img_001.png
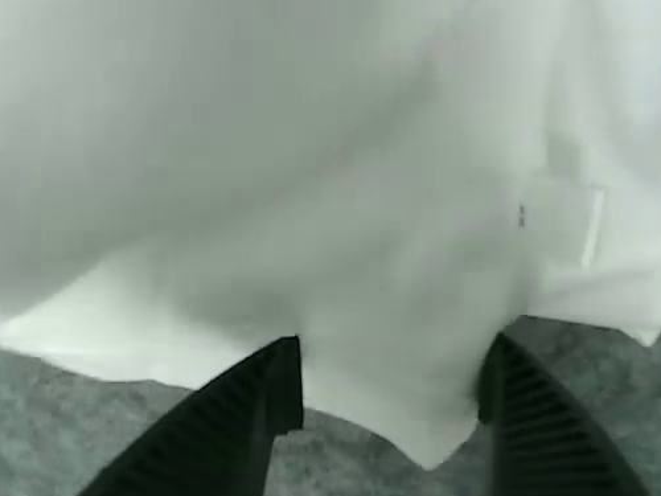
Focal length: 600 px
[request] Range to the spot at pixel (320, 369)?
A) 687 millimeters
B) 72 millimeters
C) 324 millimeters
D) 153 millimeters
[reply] D)
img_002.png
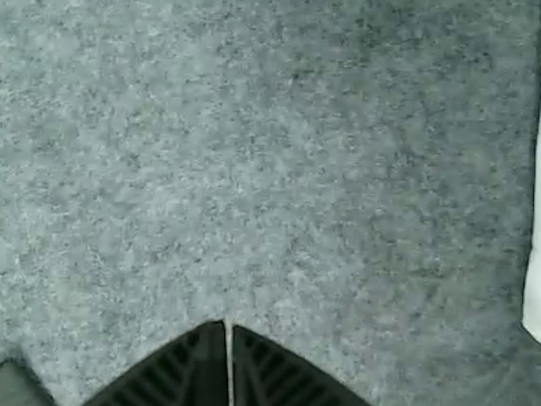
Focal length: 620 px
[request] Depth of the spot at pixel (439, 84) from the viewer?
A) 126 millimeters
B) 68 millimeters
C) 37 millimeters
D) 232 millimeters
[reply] D)
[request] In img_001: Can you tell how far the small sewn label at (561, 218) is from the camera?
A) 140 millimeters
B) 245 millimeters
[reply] A)
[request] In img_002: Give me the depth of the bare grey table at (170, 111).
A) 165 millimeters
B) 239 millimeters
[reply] B)
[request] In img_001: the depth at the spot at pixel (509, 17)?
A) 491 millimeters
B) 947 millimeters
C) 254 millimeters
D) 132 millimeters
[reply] D)
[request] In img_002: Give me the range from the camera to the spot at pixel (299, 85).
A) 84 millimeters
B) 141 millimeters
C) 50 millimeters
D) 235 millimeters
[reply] D)
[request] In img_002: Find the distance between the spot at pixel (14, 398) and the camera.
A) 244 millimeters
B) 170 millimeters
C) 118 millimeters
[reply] A)
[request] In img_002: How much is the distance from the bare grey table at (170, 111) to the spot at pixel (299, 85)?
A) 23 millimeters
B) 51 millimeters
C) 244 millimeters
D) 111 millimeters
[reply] B)
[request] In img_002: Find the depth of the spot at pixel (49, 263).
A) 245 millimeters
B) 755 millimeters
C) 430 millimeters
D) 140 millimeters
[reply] A)
